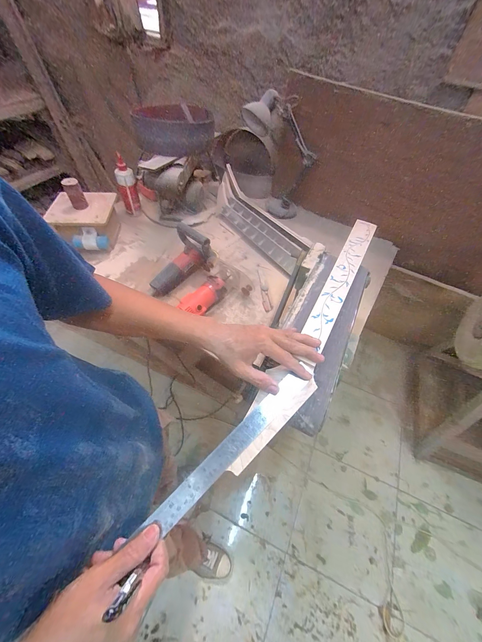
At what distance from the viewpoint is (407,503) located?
3.618 ft

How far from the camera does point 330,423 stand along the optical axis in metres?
1.295

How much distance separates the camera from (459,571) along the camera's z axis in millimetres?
981

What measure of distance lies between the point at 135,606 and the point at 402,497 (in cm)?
127.6

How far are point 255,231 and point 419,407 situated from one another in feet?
4.000

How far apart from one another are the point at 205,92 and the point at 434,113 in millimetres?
1008

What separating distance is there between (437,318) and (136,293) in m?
1.394

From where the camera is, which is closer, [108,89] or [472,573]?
[472,573]

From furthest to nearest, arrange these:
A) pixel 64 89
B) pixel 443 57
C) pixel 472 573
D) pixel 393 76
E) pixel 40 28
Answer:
1. pixel 64 89
2. pixel 40 28
3. pixel 472 573
4. pixel 393 76
5. pixel 443 57

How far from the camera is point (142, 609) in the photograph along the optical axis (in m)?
0.270

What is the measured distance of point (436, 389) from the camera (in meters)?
1.288

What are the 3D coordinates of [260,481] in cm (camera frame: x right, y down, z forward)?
(9.3, 69.9, 115.4)

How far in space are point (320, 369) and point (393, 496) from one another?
1117 millimetres

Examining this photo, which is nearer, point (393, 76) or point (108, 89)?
point (393, 76)

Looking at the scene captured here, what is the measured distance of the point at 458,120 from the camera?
0.651m

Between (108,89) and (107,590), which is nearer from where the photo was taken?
(107,590)

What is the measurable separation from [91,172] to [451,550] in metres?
2.702

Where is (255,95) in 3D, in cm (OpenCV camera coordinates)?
(6.5, -97.9, 101.1)

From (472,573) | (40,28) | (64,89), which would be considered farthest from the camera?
(64,89)

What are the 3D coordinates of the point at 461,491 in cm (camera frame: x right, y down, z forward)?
(98.9, 75.2, 111.1)

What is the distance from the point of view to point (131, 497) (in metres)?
0.389

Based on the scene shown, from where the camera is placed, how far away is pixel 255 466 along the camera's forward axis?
117.3 centimetres

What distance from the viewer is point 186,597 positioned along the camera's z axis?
96.4 cm
